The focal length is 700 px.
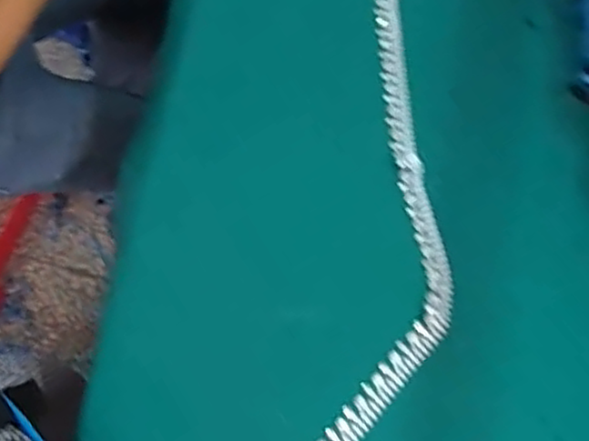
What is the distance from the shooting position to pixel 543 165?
0.721 metres

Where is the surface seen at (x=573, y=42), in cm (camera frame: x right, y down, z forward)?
(25.4, -17.2, 72.0)

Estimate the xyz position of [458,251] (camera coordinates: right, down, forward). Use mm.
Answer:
(154, 28, 743)

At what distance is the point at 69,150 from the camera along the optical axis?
2.617 feet

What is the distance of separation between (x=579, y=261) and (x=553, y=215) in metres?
0.048

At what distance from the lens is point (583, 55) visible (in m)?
0.713

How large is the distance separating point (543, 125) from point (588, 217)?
98 millimetres

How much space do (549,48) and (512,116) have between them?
7.2 centimetres

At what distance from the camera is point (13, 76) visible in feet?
2.582

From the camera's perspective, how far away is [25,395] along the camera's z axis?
1.849ft

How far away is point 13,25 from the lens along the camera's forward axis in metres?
0.570

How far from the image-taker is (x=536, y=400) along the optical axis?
0.658 meters

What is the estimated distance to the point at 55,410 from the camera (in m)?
0.670

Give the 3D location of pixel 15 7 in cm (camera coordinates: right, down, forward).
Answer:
(-24.2, -18.6, 55.9)

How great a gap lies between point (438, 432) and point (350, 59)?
1.138 ft

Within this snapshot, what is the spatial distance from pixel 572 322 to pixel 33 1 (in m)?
0.549

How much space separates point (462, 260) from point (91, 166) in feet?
1.415

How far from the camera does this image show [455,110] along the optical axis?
77.1cm
